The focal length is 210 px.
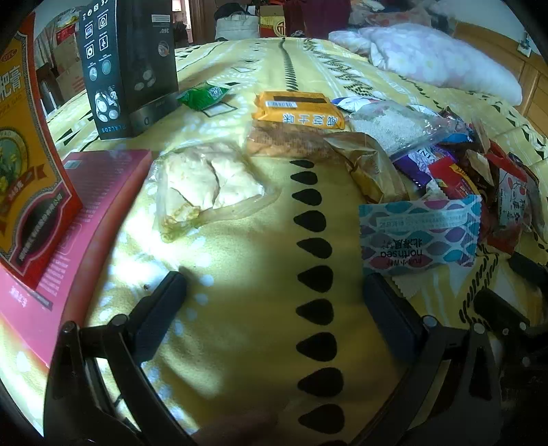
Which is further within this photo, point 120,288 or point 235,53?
point 235,53

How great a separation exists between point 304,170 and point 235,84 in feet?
0.73

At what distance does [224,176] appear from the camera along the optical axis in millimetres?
132

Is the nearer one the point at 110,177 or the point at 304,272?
the point at 304,272

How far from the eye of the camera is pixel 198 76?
0.32 meters

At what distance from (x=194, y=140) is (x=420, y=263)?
0.18m

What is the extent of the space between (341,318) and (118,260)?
0.398ft

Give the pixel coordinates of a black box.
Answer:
(127, 62)

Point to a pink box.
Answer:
(86, 223)

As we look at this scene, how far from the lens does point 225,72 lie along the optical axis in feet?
1.06

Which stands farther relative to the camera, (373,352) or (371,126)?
(371,126)

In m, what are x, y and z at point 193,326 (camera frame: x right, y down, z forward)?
(-0.034, 0.047, 0.079)

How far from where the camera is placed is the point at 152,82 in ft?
0.58

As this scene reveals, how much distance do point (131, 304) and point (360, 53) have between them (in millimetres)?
971

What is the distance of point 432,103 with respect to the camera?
0.980 ft

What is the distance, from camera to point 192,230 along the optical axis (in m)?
0.11

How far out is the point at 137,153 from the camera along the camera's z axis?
0.469 ft

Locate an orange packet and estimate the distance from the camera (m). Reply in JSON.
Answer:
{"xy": [298, 110], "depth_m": 0.182}

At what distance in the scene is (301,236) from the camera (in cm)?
11.0

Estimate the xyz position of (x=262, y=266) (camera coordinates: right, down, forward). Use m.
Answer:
(-0.004, 0.023, 0.099)
